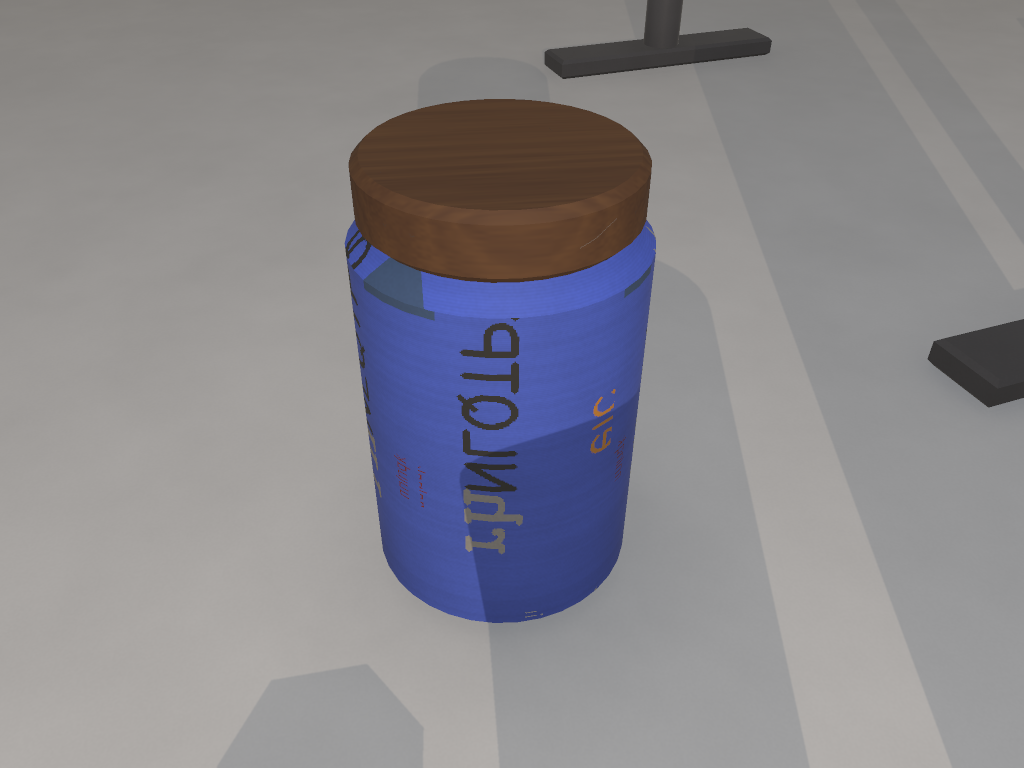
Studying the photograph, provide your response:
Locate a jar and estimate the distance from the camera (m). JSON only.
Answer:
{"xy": [501, 346], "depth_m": 0.169}

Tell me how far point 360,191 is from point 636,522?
0.440 feet

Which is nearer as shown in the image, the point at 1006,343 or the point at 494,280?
the point at 494,280

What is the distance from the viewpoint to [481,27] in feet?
2.208

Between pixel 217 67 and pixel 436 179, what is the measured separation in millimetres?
496

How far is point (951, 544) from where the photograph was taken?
25.0cm

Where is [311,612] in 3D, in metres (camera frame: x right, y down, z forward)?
(-0.053, 0.060, 0.230)

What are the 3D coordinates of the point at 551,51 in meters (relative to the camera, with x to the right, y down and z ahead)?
(0.026, -0.222, 0.584)

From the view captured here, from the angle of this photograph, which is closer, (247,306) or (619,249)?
(619,249)

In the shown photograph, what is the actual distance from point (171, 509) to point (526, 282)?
151mm

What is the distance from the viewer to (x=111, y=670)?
216mm

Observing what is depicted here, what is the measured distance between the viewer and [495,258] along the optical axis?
161 mm

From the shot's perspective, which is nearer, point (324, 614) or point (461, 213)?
point (461, 213)

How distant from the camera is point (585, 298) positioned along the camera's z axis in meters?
0.169

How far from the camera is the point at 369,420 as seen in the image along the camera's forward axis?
20.7 centimetres

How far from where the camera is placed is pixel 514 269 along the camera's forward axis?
0.162 m

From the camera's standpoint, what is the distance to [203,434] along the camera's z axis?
0.287m

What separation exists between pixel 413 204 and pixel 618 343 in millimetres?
52
